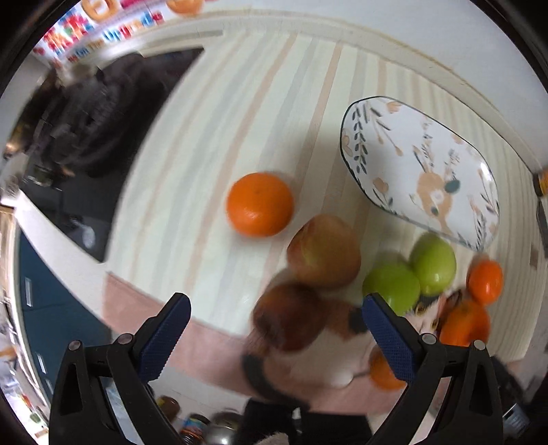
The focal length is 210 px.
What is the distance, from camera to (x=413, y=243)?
0.206m

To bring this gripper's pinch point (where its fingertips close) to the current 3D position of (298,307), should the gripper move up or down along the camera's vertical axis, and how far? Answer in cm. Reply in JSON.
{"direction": "down", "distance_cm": 2.6}

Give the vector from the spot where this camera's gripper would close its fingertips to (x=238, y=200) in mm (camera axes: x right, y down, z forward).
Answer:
(-31, -62, 43)

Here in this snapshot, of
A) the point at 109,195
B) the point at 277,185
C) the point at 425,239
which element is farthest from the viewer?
the point at 109,195

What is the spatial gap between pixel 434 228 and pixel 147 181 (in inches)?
14.01

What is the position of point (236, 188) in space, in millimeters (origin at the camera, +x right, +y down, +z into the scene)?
(-35, -40, 182)

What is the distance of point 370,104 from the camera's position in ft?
0.639

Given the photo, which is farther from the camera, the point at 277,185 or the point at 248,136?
the point at 248,136

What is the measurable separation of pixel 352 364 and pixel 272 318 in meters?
0.128

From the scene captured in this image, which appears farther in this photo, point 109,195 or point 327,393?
point 109,195

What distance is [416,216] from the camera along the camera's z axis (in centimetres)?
19.6

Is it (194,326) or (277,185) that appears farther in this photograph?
(194,326)

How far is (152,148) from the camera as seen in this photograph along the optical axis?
23.3cm

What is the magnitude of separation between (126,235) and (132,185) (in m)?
0.068

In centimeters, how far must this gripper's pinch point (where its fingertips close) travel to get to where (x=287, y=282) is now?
8.2

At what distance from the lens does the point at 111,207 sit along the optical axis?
0.748 ft

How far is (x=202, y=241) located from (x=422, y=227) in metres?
0.245

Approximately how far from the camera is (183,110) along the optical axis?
0.775ft

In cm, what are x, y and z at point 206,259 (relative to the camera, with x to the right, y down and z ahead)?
(-7.4, 2.9, 21.6)

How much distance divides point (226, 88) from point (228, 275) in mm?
248

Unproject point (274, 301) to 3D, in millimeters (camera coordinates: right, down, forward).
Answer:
(-1, 58, 170)

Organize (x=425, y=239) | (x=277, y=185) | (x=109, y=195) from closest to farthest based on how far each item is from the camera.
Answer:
(x=277, y=185)
(x=425, y=239)
(x=109, y=195)

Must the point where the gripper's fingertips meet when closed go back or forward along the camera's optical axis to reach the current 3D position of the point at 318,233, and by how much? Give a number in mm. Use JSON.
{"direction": "forward", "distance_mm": 33}

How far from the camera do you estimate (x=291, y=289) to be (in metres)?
0.181

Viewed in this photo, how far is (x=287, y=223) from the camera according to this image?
6.99 inches

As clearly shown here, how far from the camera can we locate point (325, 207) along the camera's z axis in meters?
0.215

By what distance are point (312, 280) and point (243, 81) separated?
0.888 feet
